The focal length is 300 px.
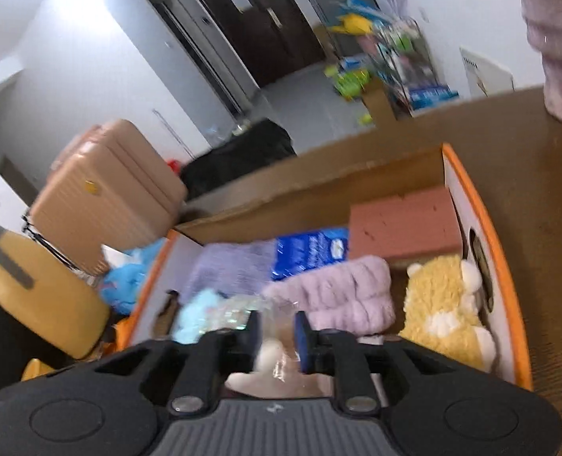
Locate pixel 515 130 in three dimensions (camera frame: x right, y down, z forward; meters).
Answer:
(0.302, -0.133, 0.277)

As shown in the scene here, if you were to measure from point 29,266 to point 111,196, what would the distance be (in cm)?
17.7

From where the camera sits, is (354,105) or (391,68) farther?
(354,105)

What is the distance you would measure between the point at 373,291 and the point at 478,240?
0.082 metres

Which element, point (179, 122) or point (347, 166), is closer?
point (347, 166)

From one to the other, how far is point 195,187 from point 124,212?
2.532 ft

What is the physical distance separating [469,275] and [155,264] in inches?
12.26

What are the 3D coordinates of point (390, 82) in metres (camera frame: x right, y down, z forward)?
(0.751, -1.014, 1.765)

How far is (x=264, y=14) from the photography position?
3.395 meters

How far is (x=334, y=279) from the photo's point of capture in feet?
0.678

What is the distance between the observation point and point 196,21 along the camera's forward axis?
3.117 metres

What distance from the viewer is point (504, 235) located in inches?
8.16

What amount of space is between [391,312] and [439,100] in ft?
4.900

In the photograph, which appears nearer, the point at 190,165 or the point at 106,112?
the point at 190,165

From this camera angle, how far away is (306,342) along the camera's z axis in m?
0.095

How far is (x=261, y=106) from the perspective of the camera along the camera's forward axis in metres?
3.578

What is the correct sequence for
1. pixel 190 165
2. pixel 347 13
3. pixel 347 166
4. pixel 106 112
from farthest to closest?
pixel 106 112, pixel 347 13, pixel 190 165, pixel 347 166

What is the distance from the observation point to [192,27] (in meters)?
3.023

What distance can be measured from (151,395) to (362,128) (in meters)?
2.140

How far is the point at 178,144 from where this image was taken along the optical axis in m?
2.631

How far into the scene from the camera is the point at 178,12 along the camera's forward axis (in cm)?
282.5

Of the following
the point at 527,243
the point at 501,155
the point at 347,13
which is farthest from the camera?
the point at 347,13

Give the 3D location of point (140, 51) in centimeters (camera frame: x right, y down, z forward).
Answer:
(-120.1, -156.3, 202.9)
